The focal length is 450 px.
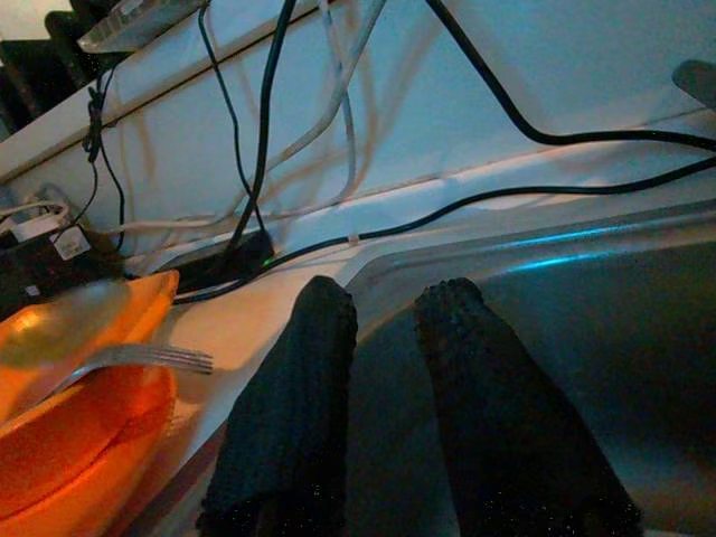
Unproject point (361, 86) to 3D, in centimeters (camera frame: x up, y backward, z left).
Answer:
(14.8, -37.7, -0.4)

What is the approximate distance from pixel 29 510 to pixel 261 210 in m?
0.343

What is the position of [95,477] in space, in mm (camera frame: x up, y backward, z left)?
(-94, -190, 113)

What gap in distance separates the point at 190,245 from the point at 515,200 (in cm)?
37.1

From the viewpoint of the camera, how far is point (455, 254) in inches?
12.41

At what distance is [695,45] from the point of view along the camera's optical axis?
27.5cm

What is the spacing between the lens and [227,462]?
0.061m

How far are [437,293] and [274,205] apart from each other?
39.8cm

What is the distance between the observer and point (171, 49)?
40.7 cm

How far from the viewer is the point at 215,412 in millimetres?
237

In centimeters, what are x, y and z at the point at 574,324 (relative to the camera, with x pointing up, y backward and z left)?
(-4.0, -27.4, -13.5)

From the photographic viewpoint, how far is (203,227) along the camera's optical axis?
1.660 feet

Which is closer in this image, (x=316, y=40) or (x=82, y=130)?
(x=316, y=40)

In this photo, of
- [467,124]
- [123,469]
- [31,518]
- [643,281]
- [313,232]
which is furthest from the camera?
[313,232]

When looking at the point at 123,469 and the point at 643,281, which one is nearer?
the point at 123,469

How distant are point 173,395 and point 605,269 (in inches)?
9.94

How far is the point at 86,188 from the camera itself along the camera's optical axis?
1.951 feet

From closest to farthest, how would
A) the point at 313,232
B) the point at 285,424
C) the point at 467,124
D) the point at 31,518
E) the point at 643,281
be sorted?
the point at 285,424
the point at 31,518
the point at 643,281
the point at 467,124
the point at 313,232

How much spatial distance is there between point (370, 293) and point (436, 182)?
13.0 cm

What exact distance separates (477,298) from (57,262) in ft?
1.987

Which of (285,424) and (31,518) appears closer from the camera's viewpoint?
(285,424)

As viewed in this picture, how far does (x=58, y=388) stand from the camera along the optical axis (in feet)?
0.557

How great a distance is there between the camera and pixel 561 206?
0.322m
